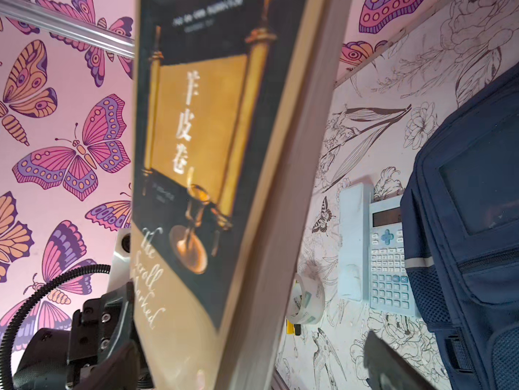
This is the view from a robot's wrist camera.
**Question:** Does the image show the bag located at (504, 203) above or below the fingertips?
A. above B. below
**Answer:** A. above

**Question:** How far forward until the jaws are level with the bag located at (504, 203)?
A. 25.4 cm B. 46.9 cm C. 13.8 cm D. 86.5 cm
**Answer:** C. 13.8 cm

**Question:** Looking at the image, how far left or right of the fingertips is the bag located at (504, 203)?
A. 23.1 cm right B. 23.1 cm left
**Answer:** A. 23.1 cm right

